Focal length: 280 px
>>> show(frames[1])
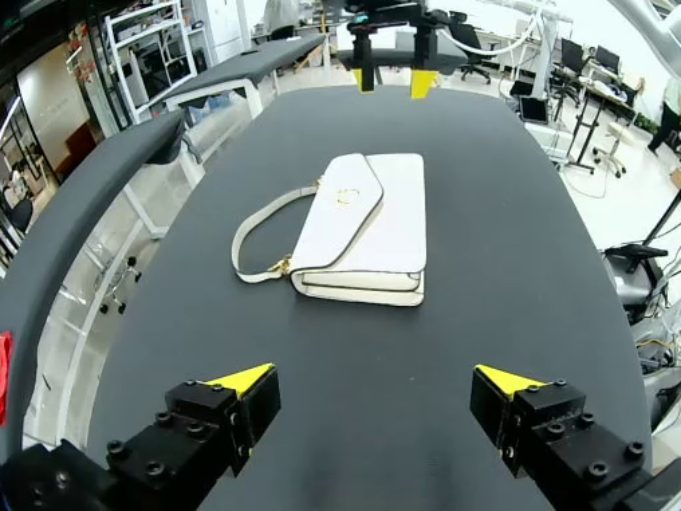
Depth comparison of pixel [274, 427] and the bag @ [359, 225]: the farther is the bag @ [359, 225].
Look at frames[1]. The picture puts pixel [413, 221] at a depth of 28.1 cm.
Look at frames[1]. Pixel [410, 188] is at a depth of 31.8 cm.
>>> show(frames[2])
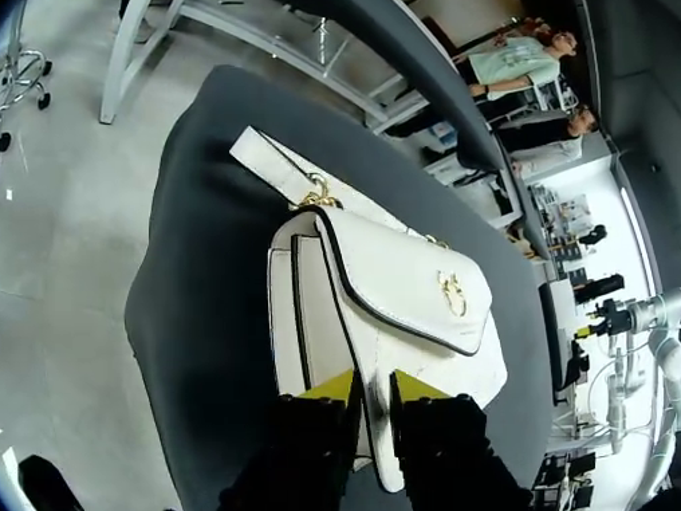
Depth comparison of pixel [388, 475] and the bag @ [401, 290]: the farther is the bag @ [401, 290].
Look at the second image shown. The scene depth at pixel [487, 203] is 381.3 cm.
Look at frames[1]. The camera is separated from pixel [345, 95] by 71.4 cm.
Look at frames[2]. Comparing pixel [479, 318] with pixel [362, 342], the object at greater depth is pixel [479, 318].
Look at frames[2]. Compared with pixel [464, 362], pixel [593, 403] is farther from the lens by 285.9 cm.
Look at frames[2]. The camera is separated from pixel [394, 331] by 12.5 cm.
